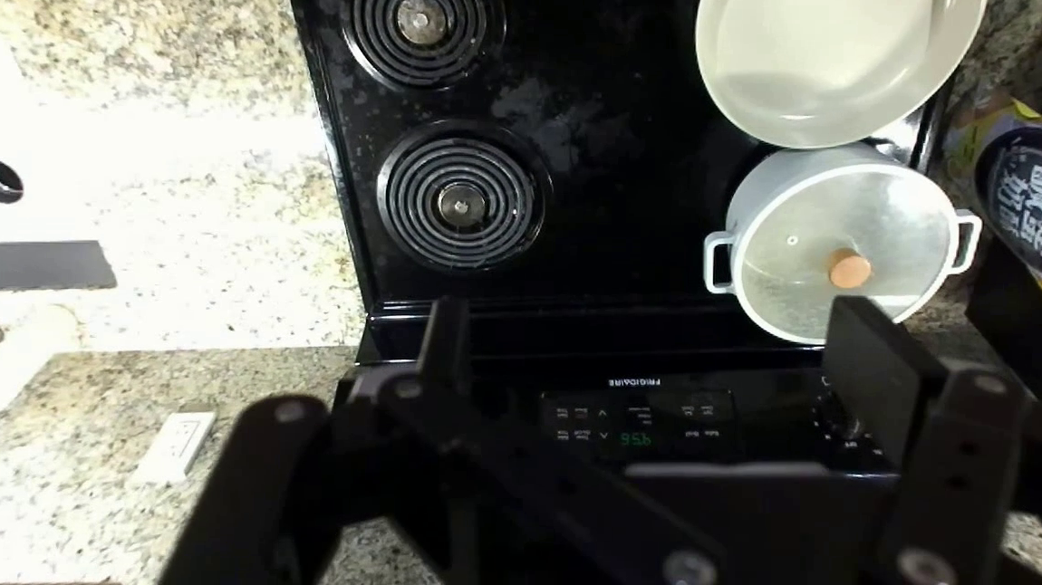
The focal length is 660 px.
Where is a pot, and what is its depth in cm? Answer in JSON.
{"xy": [844, 225], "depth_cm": 70.6}
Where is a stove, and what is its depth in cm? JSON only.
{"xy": [543, 160], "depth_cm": 72.3}
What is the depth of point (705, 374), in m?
0.809
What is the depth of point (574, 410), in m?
0.784
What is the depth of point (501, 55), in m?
0.658
